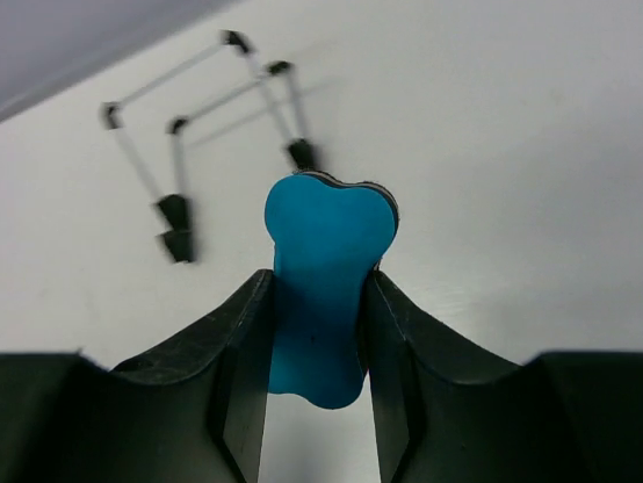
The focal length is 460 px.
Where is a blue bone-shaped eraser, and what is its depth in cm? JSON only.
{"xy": [331, 228], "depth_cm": 13.3}
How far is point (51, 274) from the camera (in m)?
0.542
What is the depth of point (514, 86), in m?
0.350
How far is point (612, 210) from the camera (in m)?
0.297
